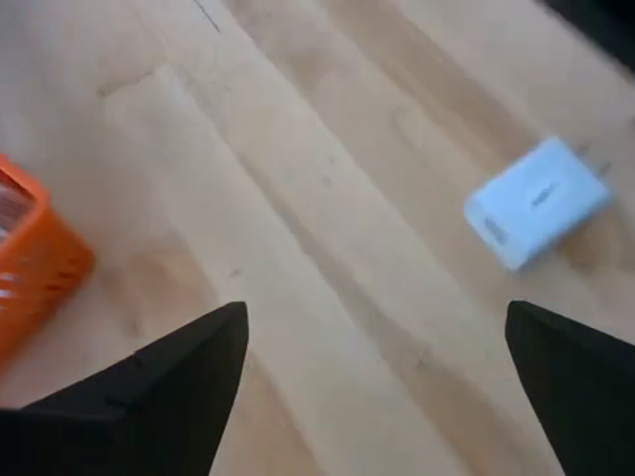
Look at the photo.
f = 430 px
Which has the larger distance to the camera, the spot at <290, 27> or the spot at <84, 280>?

The spot at <290, 27>.

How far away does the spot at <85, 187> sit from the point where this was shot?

21.6cm.

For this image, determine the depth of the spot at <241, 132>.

21.8cm.

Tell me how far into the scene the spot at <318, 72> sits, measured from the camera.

22.6cm.

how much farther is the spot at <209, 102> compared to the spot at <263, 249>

3.1cm.

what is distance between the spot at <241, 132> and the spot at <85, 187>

8.1cm.

